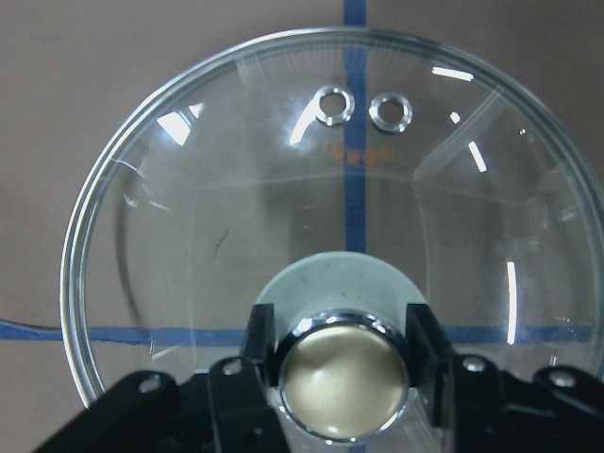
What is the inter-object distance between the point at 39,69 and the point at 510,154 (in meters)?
0.230

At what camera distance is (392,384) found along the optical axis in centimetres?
13.1

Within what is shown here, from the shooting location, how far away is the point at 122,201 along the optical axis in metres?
0.225

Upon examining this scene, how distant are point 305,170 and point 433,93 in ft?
0.227

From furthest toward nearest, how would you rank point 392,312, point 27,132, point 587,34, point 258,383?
point 27,132
point 587,34
point 392,312
point 258,383

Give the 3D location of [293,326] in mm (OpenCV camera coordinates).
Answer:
(-5, 32, 140)

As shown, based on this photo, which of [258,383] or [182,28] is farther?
[182,28]

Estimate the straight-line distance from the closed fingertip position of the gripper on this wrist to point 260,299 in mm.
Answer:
31

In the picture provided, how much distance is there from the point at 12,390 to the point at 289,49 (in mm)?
247

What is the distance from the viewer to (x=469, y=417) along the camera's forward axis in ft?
0.288

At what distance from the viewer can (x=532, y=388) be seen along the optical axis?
101 mm

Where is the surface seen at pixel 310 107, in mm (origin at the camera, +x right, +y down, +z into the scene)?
(1, -55, 207)

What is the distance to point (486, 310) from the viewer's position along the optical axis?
8.94 inches

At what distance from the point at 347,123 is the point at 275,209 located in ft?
0.181

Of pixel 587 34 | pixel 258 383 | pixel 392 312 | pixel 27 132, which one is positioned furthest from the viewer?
pixel 27 132

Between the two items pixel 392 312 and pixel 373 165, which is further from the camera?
pixel 373 165

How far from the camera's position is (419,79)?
7.95 inches

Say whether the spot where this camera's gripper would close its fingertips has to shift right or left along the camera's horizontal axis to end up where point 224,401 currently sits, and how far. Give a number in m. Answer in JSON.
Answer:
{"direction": "left", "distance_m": 0.031}

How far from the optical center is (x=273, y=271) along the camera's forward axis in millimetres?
230

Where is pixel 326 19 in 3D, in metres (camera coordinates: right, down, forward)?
(0.007, -0.093, 0.200)

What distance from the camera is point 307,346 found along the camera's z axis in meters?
0.132

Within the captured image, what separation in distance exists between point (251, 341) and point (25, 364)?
0.197 m

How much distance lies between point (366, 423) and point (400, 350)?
2.4cm

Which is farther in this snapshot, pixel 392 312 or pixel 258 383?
pixel 392 312

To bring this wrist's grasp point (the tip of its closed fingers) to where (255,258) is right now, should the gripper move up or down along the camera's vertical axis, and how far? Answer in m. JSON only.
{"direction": "up", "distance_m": 0.021}

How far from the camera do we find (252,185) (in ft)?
0.718

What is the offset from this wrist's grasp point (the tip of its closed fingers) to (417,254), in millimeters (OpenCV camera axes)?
(43, -24, 64)
